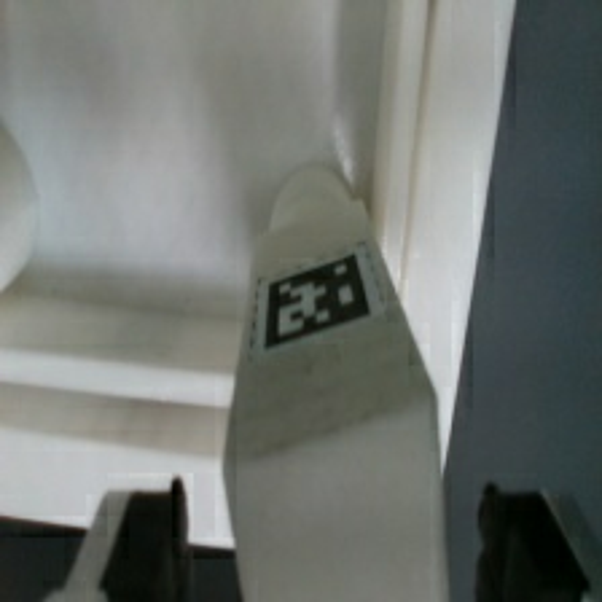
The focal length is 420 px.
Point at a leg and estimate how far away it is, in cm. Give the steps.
Location: (329, 350)
Edge pixels: (235, 393), (428, 381)
Size in the image = √((428 − 235)² + (393 − 381)²) = 193 px
Physical size ≈ 3.4 cm
Distance = focal length × physical size / size in the image = 420 × 3.4 / 193 = 7.4 cm
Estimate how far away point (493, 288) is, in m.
0.16
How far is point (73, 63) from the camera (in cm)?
14.2
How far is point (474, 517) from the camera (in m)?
0.18
